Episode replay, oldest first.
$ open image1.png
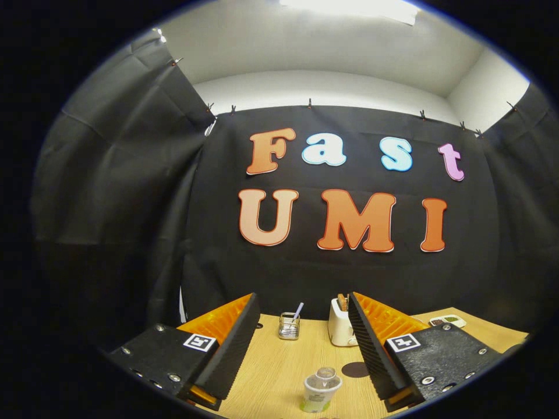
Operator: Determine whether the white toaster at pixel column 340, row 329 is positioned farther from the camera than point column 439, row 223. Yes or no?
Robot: no
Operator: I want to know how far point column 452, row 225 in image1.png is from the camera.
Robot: 665 mm
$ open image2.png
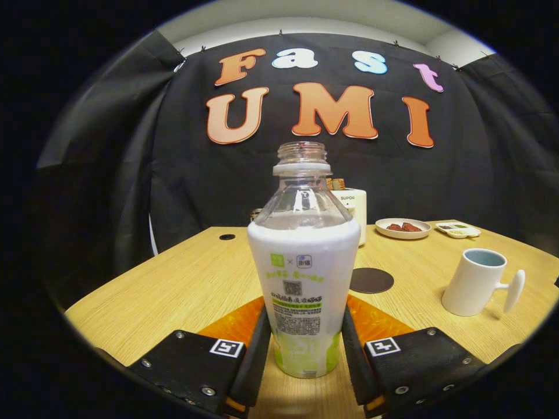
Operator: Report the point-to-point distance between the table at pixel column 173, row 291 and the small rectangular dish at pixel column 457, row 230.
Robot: 769 mm
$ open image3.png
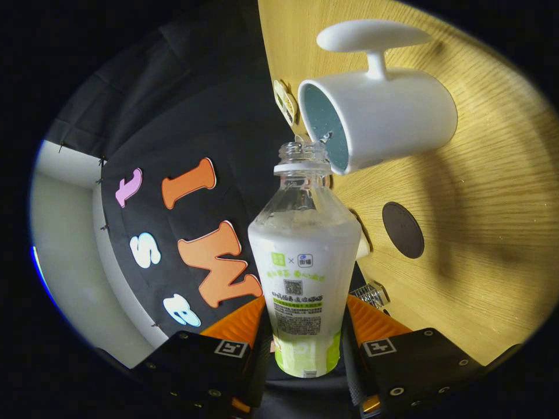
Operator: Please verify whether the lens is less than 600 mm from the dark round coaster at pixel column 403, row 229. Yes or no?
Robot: yes
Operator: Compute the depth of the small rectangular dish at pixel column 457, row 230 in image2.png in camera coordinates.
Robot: 406 mm
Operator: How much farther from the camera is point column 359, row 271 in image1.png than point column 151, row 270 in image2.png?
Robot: 379 mm
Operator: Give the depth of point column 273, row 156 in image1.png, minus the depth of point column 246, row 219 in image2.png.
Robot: 216 mm
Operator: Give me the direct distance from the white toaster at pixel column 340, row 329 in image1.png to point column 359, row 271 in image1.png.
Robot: 330 mm
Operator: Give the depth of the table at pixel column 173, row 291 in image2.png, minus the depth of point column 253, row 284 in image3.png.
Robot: -413 mm
